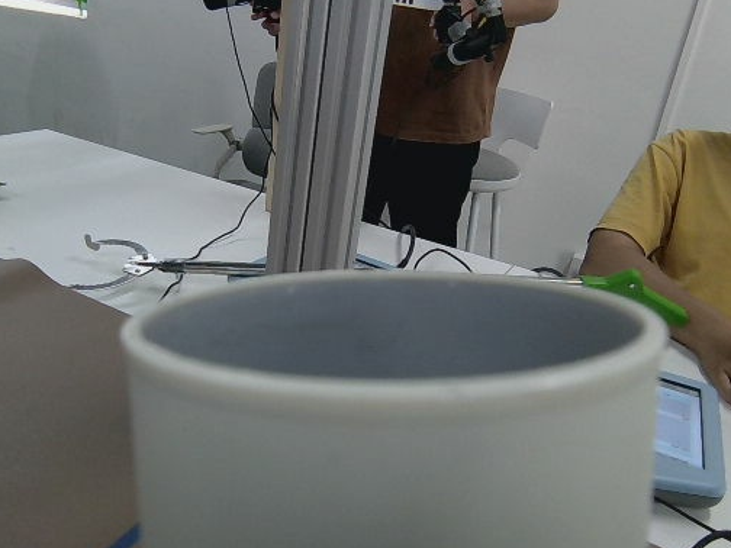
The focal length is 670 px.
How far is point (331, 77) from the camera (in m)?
0.438
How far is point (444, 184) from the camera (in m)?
1.608
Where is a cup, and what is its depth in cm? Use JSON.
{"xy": [363, 438], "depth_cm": 7.1}
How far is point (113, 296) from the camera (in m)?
0.900
